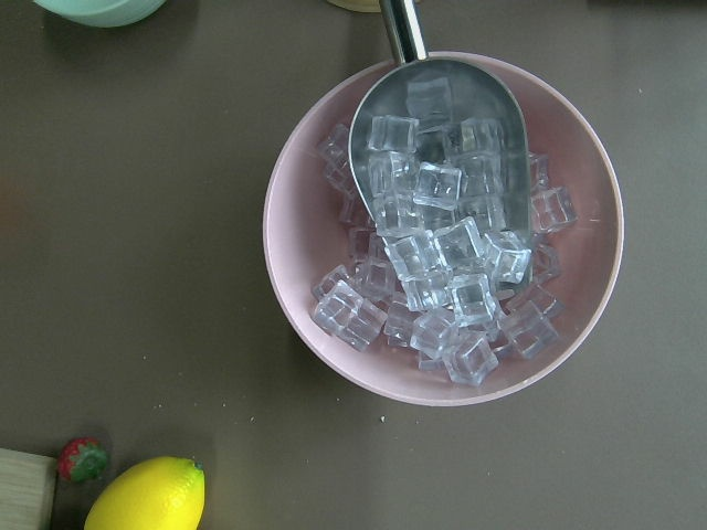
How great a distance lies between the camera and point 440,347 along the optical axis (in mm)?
300

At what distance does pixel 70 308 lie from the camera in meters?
0.411

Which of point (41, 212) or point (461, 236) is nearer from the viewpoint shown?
point (461, 236)

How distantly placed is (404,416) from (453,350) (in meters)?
0.101

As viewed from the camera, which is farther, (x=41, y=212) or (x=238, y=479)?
(x=41, y=212)

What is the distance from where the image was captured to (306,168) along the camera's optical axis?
1.061ft

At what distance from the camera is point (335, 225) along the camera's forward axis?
36.7cm

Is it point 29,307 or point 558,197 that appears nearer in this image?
point 558,197

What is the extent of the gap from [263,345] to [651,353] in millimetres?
281

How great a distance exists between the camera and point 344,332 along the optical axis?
1.054ft

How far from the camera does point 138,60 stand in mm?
421

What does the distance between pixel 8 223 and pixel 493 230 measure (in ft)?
1.277

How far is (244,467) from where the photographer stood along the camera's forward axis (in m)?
0.386

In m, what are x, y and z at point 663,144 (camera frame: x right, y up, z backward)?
(0.223, 0.086, -0.369)

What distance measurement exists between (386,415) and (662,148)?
0.280 m

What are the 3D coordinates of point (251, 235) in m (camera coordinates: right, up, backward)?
(-0.081, 0.022, -0.399)

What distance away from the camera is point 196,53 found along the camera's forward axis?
416 millimetres

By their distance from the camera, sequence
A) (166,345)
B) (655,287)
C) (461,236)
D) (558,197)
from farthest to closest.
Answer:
1. (166,345)
2. (655,287)
3. (558,197)
4. (461,236)

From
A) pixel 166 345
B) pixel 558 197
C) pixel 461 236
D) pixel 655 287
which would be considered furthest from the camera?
pixel 166 345

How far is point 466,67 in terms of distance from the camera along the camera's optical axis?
27.4 centimetres

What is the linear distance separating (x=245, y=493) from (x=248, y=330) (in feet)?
0.398

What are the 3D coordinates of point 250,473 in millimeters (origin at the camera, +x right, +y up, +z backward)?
(-79, -158, -385)

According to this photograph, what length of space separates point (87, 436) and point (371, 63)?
368 mm
